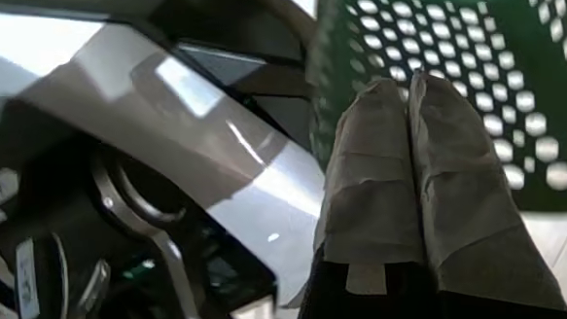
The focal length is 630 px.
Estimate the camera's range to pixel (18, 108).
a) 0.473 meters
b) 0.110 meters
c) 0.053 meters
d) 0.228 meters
a)
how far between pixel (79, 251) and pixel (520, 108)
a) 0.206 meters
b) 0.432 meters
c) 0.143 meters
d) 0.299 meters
b)
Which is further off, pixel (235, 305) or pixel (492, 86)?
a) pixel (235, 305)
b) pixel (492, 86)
a)
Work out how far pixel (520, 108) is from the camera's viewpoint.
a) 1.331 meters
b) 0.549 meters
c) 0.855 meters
b)
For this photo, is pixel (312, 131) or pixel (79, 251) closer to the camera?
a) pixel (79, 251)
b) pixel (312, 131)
b)
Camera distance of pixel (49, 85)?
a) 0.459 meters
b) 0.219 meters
a)
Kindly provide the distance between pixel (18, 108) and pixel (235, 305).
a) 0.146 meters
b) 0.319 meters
b)
